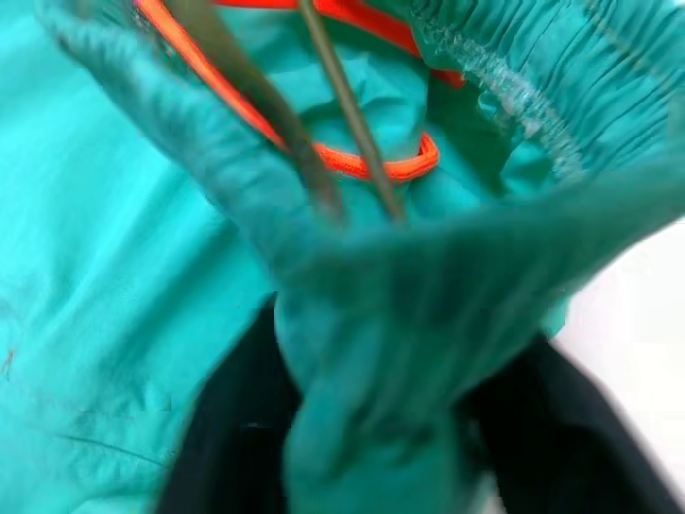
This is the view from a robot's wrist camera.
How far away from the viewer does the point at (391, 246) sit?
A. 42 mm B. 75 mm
B.
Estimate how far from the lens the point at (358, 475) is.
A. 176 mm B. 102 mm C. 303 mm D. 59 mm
D.
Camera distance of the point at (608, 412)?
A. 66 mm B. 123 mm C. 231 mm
A.
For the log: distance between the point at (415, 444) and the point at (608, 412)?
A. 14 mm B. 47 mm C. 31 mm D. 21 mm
C.
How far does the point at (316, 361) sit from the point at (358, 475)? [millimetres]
17 mm.
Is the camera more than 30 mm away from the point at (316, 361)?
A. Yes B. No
A.
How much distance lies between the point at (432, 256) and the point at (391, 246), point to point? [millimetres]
8 mm.
